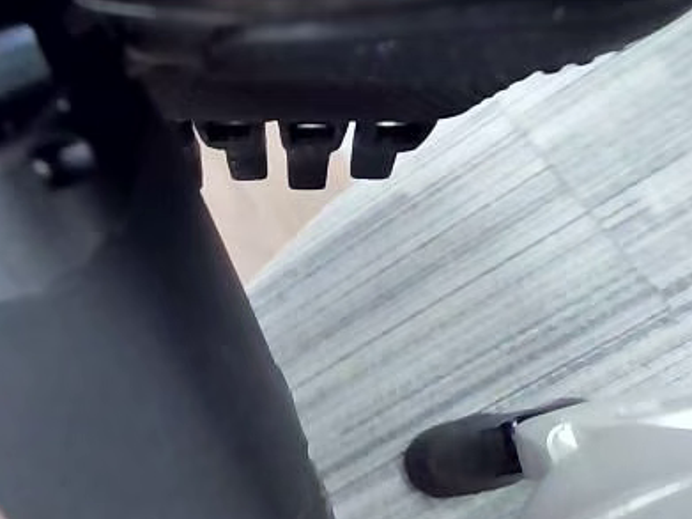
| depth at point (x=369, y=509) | 58 cm |
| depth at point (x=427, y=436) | 58 cm |
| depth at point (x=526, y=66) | 7 cm |
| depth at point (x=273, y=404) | 6 cm |
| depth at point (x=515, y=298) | 59 cm |
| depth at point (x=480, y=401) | 58 cm |
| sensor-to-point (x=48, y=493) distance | 5 cm |
